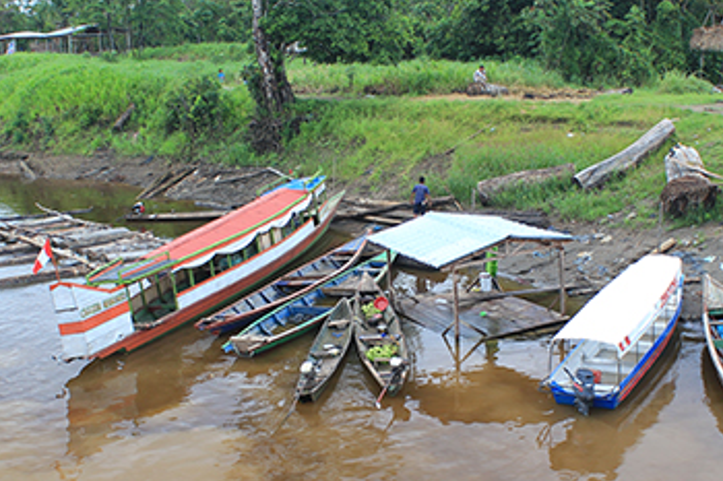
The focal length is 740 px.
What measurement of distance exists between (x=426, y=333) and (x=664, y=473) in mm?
6362

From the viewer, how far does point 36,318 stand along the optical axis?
17439 mm

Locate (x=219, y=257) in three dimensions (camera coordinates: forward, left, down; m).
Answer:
(17.02, 3.24, 0.39)

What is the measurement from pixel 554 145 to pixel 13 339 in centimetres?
1637

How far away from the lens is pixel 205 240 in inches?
659

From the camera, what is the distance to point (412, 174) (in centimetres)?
2580

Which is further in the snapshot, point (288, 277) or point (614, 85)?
point (614, 85)

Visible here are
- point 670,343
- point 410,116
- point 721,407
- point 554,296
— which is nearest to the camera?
point 721,407

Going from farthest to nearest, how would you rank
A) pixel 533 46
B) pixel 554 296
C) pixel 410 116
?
pixel 533 46, pixel 410 116, pixel 554 296

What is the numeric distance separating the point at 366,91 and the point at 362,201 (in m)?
9.96

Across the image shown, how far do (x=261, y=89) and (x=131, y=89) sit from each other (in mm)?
10784

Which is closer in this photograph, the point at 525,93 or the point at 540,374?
the point at 540,374

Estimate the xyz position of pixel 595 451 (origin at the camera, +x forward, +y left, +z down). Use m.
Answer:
(10.87, -3.48, 3.14)

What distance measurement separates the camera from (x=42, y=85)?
43137 millimetres

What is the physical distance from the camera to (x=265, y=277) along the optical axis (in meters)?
18.7

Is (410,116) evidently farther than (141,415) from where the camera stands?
Yes

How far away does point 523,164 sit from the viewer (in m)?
23.1

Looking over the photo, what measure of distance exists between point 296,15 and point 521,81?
9652 millimetres

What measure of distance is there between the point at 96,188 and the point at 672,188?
25.1m

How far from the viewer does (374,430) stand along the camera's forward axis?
11.8 metres

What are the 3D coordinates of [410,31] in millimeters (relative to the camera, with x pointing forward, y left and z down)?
(31963, -2059, -8818)

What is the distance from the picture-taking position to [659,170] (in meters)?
20.3

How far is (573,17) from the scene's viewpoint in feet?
104
